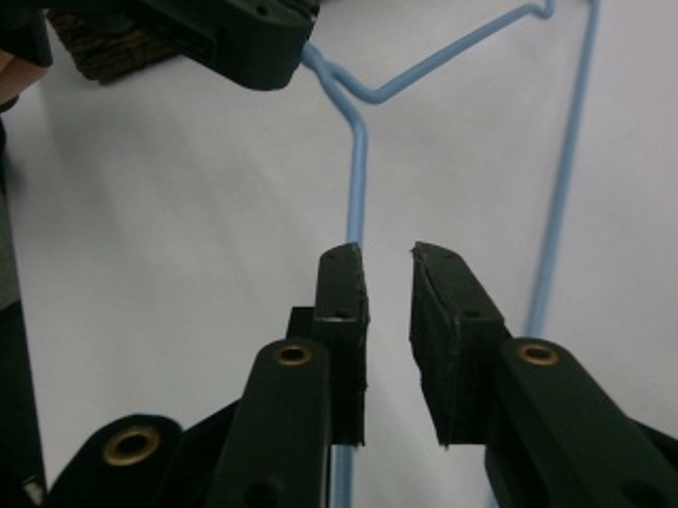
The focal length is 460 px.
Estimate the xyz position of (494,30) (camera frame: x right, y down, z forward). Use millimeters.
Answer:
(88, -126, 257)

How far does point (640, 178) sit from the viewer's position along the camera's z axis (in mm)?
196

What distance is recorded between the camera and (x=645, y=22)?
246mm

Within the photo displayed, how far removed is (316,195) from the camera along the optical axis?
0.705 feet

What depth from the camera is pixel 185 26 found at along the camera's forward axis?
4.55 inches

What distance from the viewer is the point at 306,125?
0.786ft

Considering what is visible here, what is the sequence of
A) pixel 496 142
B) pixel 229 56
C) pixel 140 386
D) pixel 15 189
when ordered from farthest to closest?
pixel 15 189, pixel 496 142, pixel 140 386, pixel 229 56

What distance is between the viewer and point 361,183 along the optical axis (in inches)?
8.38

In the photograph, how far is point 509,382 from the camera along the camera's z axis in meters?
0.06

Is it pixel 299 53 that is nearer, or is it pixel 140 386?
pixel 299 53

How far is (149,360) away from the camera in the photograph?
0.18 meters

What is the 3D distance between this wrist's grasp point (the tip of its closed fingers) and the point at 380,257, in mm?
82

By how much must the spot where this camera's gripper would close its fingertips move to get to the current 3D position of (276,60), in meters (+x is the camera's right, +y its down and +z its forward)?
(-0.026, -0.054, 0.001)

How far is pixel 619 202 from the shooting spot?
0.19 metres

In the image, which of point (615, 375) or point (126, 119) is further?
point (126, 119)

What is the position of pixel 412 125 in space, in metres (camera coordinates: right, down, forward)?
(0.037, -0.064, 0.230)

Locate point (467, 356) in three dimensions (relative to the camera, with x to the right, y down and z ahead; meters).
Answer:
(0.020, 0.016, 0.071)

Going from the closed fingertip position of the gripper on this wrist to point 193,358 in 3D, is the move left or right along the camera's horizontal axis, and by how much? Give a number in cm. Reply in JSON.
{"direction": "left", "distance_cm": 6.8}

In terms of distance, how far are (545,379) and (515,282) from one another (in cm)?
12.4

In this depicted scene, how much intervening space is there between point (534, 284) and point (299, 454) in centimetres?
15.4

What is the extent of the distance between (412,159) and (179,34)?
0.417ft

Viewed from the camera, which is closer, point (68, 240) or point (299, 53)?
point (299, 53)

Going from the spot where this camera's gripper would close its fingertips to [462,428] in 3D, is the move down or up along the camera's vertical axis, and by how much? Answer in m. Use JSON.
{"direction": "down", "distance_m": 0.022}

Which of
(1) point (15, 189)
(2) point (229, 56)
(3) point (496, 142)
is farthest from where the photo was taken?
(1) point (15, 189)

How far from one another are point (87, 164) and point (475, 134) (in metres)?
0.20

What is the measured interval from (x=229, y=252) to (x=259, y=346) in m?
0.05

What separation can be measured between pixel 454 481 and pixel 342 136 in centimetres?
16.1
